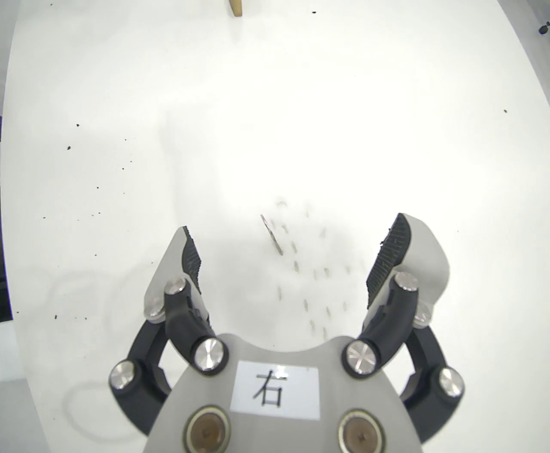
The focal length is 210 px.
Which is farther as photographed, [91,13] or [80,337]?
[91,13]

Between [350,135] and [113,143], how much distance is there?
199mm

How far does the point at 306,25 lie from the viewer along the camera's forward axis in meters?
0.18

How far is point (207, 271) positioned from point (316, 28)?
9.44 inches

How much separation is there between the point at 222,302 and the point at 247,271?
2.9 centimetres

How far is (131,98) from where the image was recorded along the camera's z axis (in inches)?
6.61

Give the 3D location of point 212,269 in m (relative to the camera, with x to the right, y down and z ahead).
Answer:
(-0.047, 0.039, 0.153)

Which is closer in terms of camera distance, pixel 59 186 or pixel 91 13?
pixel 59 186

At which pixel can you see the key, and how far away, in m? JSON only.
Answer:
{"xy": [272, 235], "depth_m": 0.158}

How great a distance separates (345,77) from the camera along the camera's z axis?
178 millimetres

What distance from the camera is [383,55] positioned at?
18.4cm

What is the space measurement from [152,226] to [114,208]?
35 millimetres

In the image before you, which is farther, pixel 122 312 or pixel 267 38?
pixel 267 38

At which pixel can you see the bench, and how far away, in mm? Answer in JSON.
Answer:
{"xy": [344, 107], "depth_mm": 175}

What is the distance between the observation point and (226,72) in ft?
0.57

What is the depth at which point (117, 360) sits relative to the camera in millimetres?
143

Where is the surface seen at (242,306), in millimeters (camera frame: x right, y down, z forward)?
(-24, 65, 150)

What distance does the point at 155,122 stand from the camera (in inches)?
6.53

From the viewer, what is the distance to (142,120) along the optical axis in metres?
0.17
